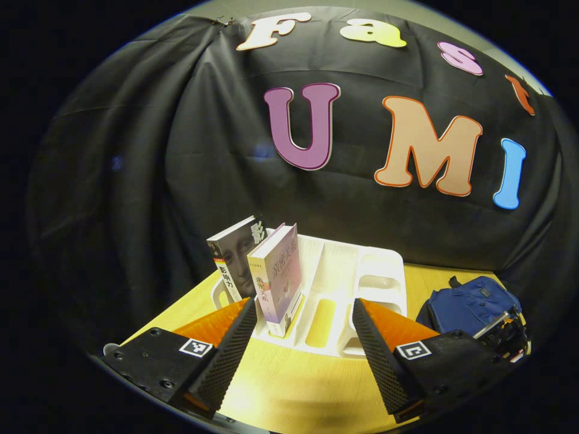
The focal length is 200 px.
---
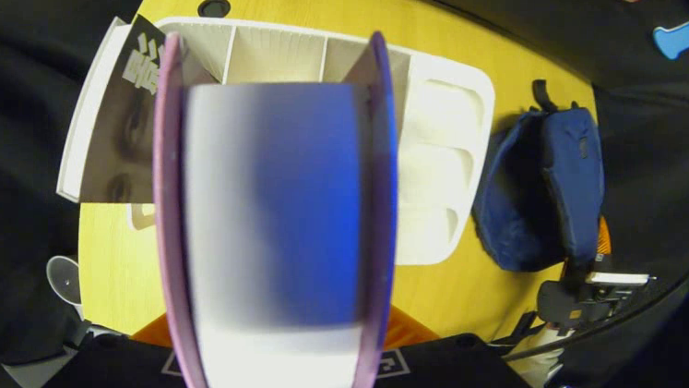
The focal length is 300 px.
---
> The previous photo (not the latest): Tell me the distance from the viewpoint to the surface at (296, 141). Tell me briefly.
Estimated at 52.0 centimeters.
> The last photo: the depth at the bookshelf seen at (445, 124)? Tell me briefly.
It's roughly 27.8 centimeters from the lens.
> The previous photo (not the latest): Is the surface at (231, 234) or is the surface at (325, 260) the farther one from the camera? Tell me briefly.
My answer is the surface at (325, 260).
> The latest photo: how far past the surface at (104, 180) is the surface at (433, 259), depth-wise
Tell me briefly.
15.7 centimeters.
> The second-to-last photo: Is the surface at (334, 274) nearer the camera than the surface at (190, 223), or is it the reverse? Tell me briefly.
The surface at (334, 274) is nearer.
